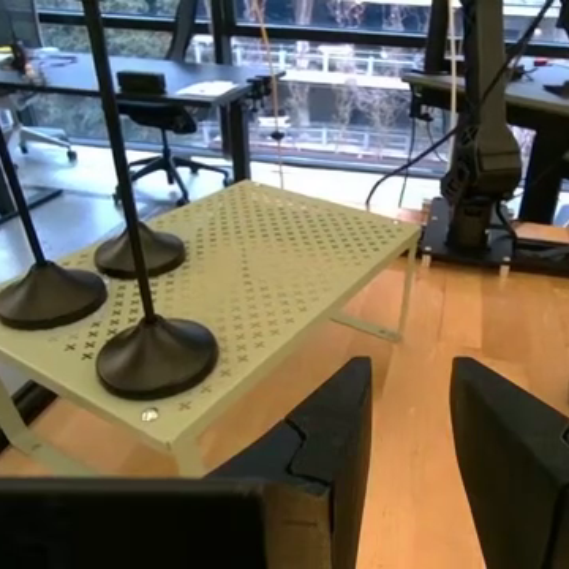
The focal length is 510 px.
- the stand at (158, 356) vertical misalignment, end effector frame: Down 0.08m.
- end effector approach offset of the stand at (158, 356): 0.16m.
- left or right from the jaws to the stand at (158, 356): Left.
